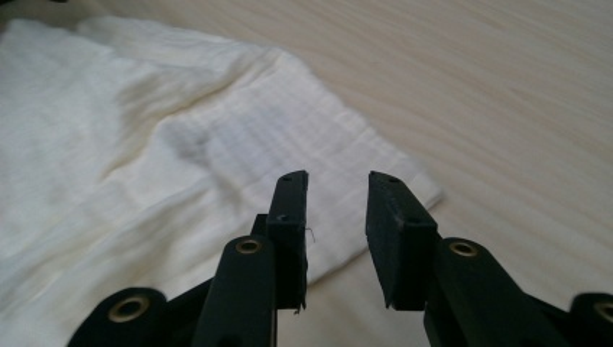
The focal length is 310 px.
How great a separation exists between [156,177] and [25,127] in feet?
0.345

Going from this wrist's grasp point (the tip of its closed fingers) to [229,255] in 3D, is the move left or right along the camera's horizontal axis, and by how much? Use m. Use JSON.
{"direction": "left", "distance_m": 0.025}

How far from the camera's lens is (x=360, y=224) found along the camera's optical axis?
0.156 meters

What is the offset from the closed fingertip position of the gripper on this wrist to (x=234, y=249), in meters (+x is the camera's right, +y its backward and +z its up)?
(-0.025, 0.043, -0.008)

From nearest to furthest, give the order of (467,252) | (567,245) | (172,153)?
(467,252), (567,245), (172,153)

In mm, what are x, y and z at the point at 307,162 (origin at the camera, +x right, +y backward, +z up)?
(1, -176, 7)

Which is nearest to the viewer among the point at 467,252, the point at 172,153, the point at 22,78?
the point at 467,252

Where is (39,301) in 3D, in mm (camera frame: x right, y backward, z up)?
(-123, -145, -59)

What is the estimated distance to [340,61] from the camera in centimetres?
21.7

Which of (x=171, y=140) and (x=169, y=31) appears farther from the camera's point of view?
(x=169, y=31)

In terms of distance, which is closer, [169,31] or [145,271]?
[145,271]

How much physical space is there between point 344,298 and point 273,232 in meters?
0.082

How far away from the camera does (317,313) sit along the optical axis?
0.447 ft

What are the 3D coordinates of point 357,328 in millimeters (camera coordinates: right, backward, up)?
(22, -132, -66)

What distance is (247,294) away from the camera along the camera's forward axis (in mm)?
57

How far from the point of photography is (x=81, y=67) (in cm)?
23.0

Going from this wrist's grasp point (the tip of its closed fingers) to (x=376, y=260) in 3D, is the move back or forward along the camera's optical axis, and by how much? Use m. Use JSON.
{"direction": "back", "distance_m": 0.023}

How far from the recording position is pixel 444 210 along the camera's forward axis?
0.517ft

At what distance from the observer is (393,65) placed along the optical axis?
21.2 cm

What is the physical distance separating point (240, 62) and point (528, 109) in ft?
0.615

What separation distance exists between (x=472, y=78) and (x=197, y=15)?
0.704 ft

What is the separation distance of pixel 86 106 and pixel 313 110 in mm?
152

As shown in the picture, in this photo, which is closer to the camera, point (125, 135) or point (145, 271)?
point (145, 271)

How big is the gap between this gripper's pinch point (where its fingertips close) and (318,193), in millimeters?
54

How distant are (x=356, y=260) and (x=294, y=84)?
0.397 ft

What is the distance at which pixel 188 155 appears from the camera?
0.183 meters

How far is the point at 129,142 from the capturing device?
0.191 meters
